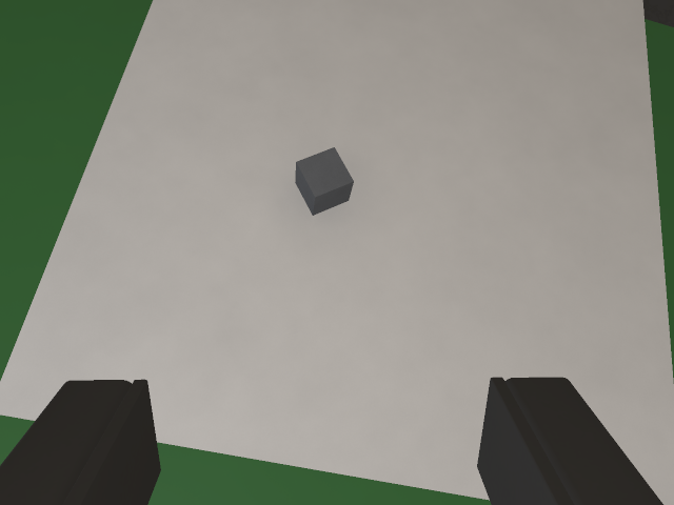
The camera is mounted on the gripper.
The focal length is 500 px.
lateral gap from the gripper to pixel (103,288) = 0.146 meters left.
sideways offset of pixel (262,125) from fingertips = 0.045 meters left.
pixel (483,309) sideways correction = 0.114 meters right.
